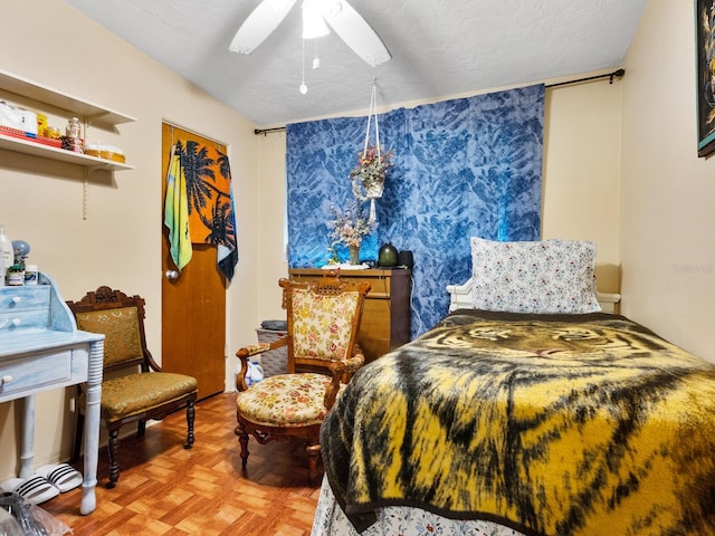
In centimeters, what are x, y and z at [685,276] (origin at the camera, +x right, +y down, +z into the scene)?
(138, 4, 161)

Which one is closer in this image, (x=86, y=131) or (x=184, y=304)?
(x=86, y=131)

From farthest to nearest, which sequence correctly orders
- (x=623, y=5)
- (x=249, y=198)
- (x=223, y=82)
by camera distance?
(x=249, y=198)
(x=223, y=82)
(x=623, y=5)

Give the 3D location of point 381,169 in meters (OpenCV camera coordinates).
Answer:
(0.20, -0.82, 3.16)

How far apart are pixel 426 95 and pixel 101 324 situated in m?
2.91

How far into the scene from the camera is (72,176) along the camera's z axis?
88.7 inches

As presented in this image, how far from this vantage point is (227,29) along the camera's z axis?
7.70 feet

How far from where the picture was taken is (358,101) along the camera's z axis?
11.1ft

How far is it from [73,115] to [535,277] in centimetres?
296

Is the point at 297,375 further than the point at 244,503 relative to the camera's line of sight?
Yes

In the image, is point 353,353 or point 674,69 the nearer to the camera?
point 674,69

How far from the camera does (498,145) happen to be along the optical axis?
9.75 ft

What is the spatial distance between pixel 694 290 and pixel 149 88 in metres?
3.34

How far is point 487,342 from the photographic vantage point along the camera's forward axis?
157 centimetres

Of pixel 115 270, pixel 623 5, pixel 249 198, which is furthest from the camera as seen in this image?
pixel 249 198

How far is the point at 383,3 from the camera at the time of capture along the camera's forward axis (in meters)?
2.09

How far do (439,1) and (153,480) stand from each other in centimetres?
300

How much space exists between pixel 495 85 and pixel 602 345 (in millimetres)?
2332

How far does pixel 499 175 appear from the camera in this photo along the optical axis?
2.98 metres

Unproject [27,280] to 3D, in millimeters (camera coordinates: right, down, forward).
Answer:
(-1630, 63, 1888)

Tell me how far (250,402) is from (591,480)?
159cm

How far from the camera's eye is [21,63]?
6.52ft

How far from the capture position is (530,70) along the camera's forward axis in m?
2.81
